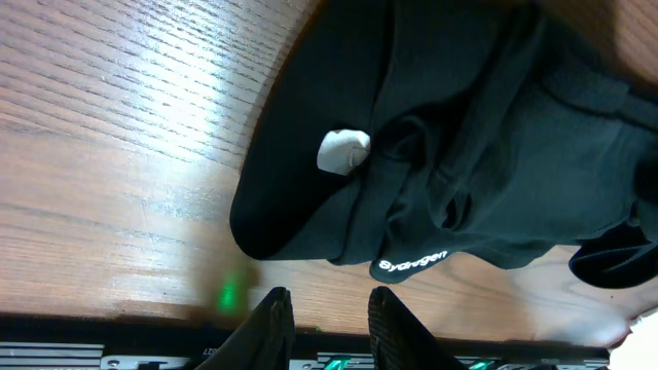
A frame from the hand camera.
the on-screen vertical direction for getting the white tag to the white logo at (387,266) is down
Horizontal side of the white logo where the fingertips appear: left
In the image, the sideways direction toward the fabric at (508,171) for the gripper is right.
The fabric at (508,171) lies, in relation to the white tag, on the right side of it in the image.
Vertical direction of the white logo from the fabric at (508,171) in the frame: down
